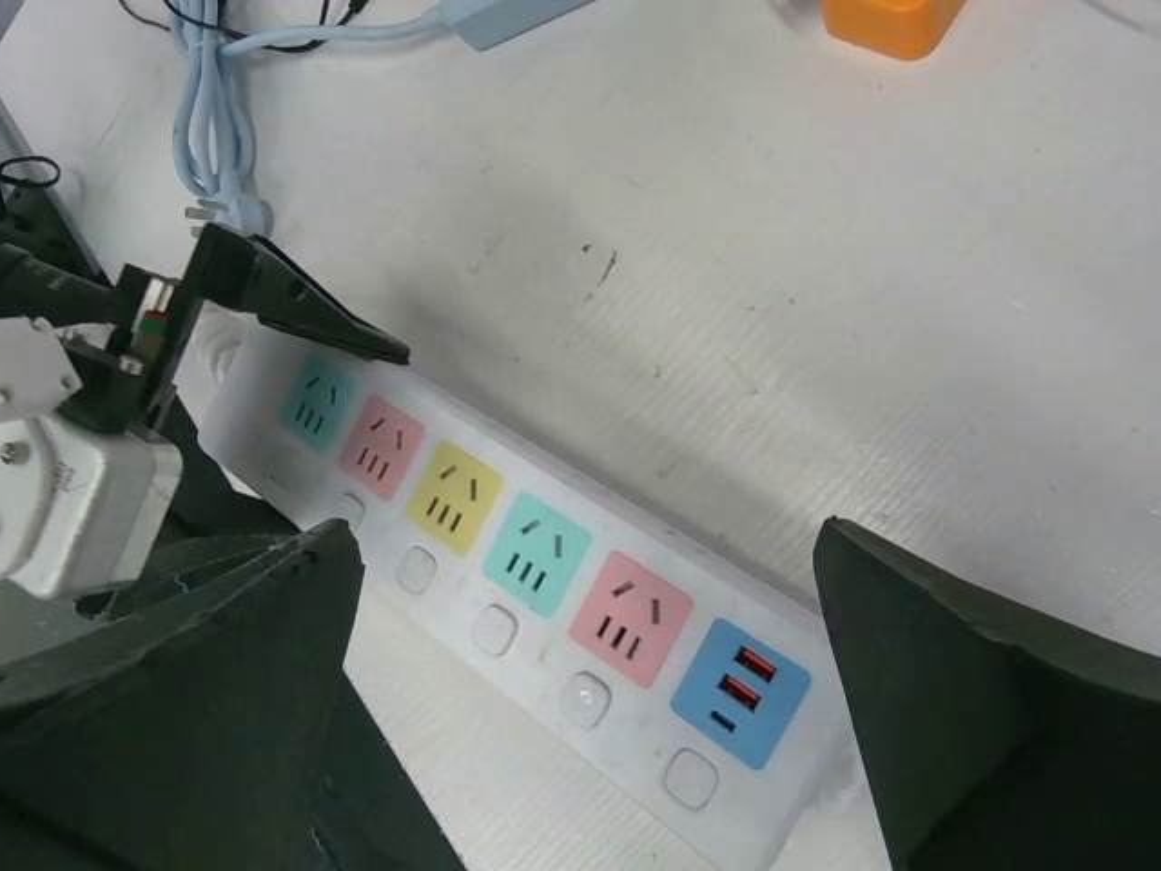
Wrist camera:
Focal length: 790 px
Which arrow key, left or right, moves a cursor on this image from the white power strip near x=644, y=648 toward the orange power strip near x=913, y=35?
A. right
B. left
A
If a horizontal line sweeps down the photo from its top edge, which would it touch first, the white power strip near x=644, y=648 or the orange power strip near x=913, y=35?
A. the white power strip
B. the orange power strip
B
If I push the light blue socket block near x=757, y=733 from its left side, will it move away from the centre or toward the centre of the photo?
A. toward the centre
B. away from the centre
B
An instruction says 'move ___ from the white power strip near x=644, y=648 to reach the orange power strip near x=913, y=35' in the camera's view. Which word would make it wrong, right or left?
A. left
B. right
A
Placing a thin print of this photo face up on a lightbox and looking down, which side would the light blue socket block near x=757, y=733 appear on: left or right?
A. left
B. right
B
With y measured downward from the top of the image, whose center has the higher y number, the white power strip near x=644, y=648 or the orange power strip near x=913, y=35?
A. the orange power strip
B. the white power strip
B
